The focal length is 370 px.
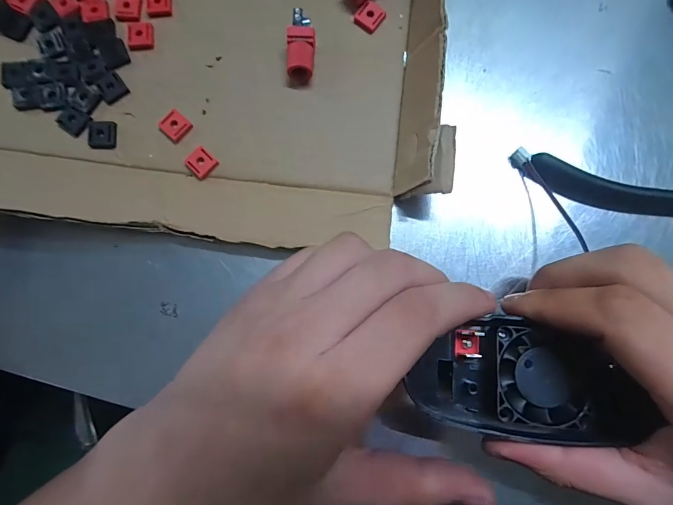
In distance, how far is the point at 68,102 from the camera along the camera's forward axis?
19.6cm

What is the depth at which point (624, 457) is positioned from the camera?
14.4 cm

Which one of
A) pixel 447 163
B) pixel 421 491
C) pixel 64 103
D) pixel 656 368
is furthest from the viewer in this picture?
pixel 64 103

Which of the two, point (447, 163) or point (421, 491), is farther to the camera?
point (447, 163)

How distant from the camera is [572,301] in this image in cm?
13.8

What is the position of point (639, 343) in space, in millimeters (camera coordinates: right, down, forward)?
(100, 30, 122)

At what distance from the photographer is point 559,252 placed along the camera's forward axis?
191 mm

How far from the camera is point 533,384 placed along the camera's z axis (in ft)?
0.50

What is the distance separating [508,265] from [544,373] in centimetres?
5.9

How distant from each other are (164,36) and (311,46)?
0.274ft

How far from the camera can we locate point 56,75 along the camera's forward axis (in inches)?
7.81

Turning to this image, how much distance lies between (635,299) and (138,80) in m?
0.25

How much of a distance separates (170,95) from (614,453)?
0.26 meters

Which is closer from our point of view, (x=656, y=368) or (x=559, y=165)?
(x=656, y=368)

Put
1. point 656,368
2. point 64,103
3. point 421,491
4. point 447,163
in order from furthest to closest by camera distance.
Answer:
point 64,103 > point 447,163 > point 421,491 > point 656,368

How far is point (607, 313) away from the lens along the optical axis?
5.00 inches

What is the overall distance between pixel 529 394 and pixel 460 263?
0.07 m

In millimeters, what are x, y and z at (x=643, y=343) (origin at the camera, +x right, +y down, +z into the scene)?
(101, 30, 122)

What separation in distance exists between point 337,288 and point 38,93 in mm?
194

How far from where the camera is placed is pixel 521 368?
15.4 cm

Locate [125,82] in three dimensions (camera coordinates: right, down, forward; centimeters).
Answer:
(-11.4, -9.2, 20.0)

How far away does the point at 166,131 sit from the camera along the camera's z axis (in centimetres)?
19.5
